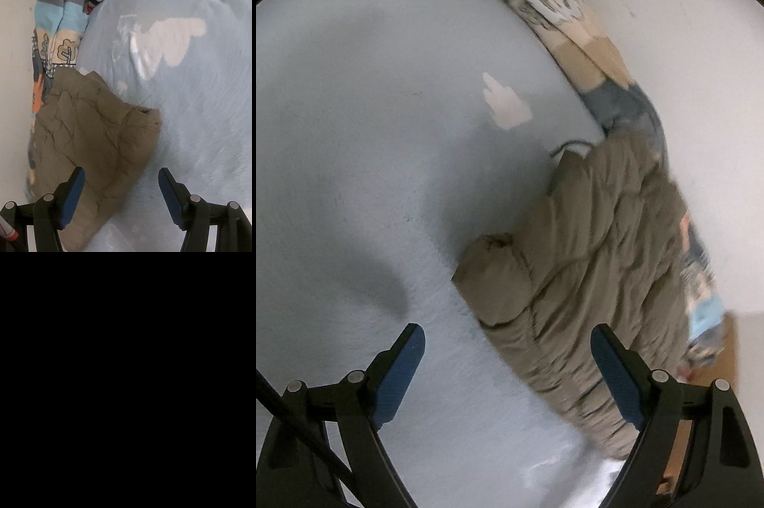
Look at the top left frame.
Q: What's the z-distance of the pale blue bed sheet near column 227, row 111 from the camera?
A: 10.9 centimeters
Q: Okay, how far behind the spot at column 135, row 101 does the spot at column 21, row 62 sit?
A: 49.3 centimeters
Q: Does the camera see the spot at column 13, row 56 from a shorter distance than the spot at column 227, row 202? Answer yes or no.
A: no
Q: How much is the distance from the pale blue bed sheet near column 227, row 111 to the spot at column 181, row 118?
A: 5.6 centimeters
